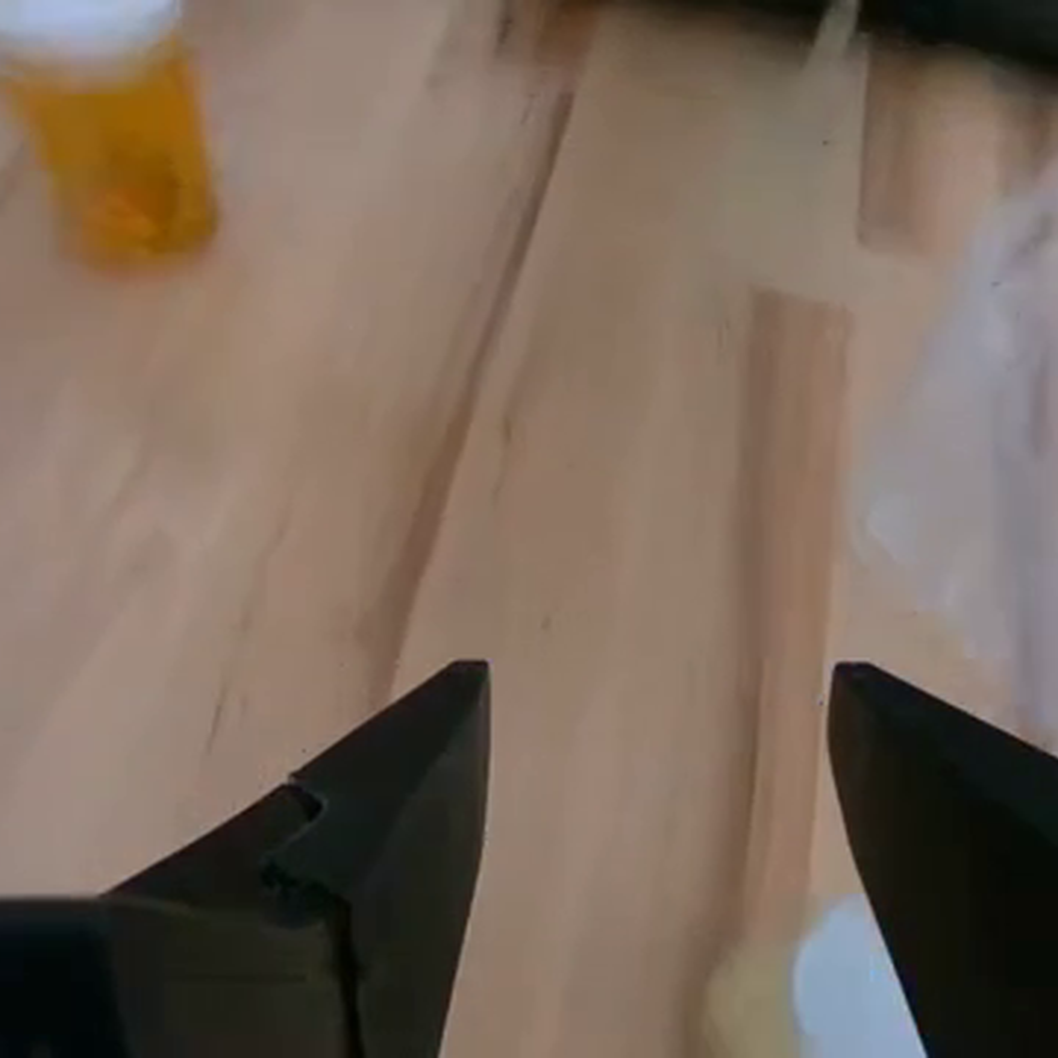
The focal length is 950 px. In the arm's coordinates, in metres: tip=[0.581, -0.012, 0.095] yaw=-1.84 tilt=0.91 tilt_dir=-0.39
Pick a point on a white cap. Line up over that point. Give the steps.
White cap: at (827, 985)
Going straight down, the gripper lands at: (566, 870)
Error right in the picture ~ 0.051 m
Error up in the picture ~ -0.020 m
Picture right, in the arm's axes = (cos(yaw), sin(yaw)) = (cos(-1.84), sin(-1.84)) = (-0.266, -0.964)
Picture up, in the arm's axes = (-sin(yaw), cos(yaw)) = (0.964, -0.266)
Move = error right * picture right + error up * picture up = 0.051 * (-0.266, -0.964) + (-0.020) * (0.964, -0.266) = (-0.033, -0.044) m
Target = tip + move = (0.581, -0.012) + (-0.033, -0.044) = (0.548, -0.056) m
Distance to move = sqrt((-0.033)**2 + (-0.044)**2) = 0.055 m
Lined up before moving (within 0.02 m)? 0.055 >= 0.02, so no
